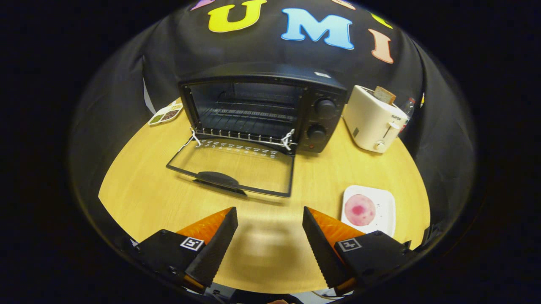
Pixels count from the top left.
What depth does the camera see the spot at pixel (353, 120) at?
14.4 inches
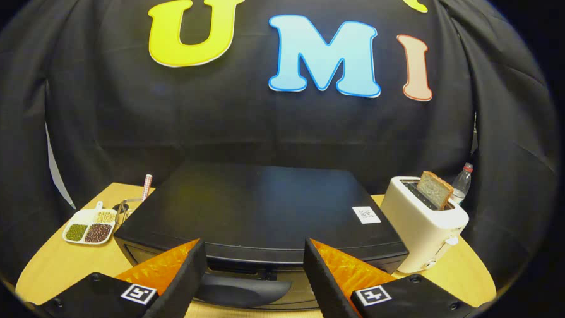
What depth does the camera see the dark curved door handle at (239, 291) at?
4.9 inches
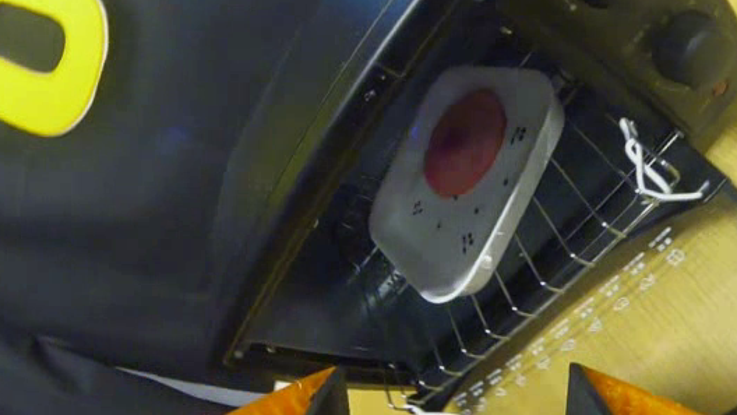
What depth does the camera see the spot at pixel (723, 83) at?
5.8 inches
